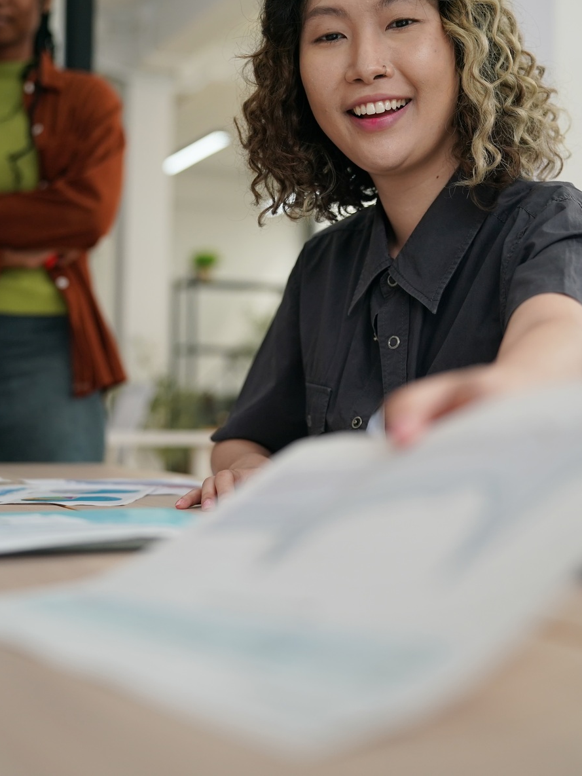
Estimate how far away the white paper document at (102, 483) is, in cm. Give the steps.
Edge pixels: (24, 480), (197, 487)
Actual span: about 19.3 cm
Span in the image = sqrt((197 - 24)^2 + (487 - 480)^2) = 173 px
Focal length: about 1080 px
Distance = focal length * actual span / span in the image = 1080 * 19.3 / 173 = 120.5 cm
